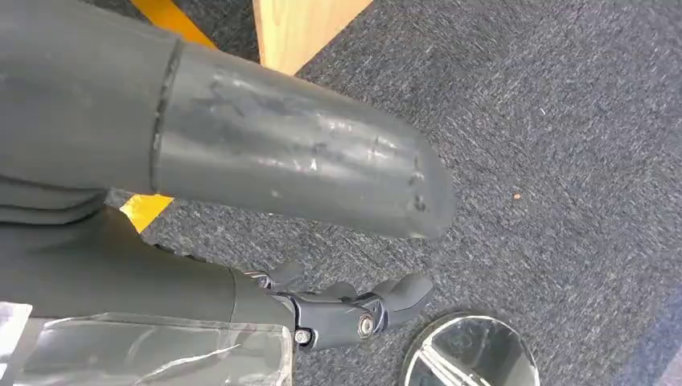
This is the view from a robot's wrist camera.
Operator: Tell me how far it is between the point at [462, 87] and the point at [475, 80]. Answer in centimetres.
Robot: 3.9
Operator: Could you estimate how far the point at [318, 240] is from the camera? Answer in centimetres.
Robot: 70.8
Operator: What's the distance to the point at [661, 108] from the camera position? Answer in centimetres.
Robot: 87.9
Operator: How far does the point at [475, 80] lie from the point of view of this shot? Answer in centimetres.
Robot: 78.6
